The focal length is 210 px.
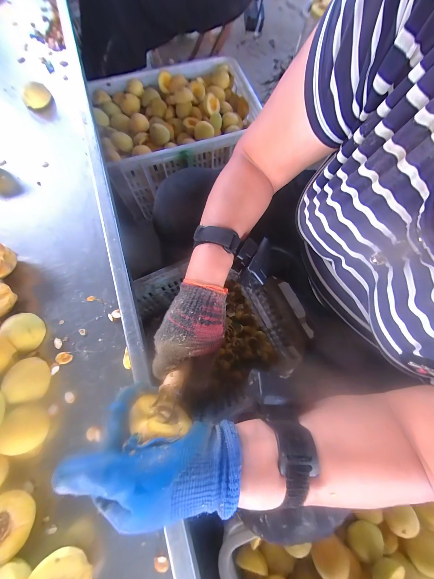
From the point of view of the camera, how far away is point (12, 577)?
0.753ft

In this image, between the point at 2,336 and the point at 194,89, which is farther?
the point at 194,89

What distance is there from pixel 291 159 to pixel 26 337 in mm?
436

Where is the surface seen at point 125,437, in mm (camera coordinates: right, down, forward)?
(-81, 130, 186)

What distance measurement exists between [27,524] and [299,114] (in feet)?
1.812

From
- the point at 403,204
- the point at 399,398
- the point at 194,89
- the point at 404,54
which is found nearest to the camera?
the point at 404,54

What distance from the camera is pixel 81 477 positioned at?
157 mm

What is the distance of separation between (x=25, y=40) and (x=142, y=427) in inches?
36.90

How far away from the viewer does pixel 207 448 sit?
176 millimetres

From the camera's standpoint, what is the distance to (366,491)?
17.9 centimetres

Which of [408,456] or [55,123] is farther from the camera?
[55,123]

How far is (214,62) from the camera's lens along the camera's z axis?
2.366 feet

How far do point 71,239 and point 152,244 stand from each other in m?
0.594

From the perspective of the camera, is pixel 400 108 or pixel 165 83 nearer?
pixel 400 108

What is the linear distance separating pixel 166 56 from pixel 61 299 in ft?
3.764

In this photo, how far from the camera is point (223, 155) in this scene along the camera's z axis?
677 millimetres

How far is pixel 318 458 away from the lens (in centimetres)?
18.3

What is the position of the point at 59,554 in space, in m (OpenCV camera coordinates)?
(-0.182, 0.305, 0.245)

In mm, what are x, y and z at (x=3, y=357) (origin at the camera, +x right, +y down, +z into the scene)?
(-299, 95, 297)

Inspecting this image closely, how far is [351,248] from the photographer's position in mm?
237

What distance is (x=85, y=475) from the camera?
6.22 inches

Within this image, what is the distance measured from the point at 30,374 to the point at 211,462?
11.23 inches

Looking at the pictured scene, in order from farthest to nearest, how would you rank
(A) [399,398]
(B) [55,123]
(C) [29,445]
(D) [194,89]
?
(D) [194,89]
(B) [55,123]
(C) [29,445]
(A) [399,398]
